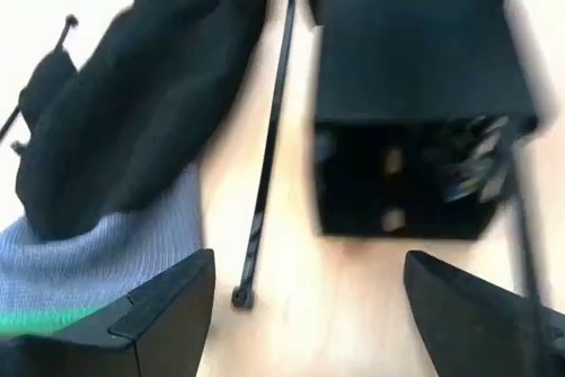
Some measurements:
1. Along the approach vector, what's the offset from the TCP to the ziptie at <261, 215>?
about 2.4 cm
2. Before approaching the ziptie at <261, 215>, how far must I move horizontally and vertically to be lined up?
left 1.7 cm and up 0.9 cm
